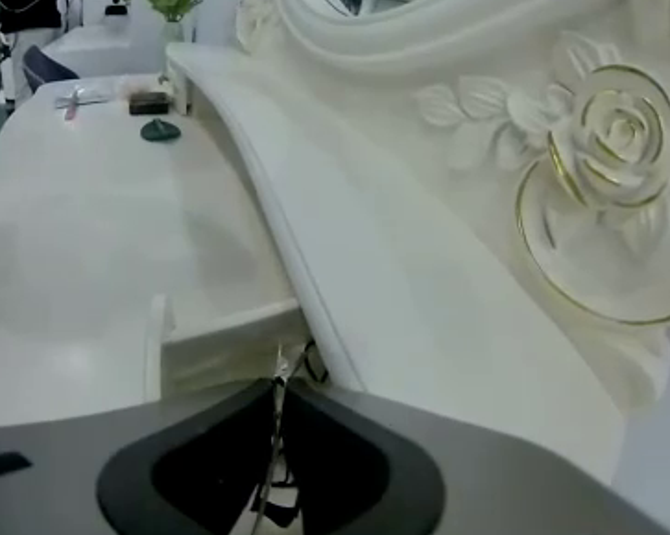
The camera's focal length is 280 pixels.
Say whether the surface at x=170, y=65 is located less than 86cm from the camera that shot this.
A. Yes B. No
A
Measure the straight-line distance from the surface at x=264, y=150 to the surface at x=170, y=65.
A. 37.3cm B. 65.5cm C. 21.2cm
A
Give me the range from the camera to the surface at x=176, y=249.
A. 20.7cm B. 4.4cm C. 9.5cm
A
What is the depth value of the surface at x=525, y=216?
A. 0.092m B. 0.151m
B
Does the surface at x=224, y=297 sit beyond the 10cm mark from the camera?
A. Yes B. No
A
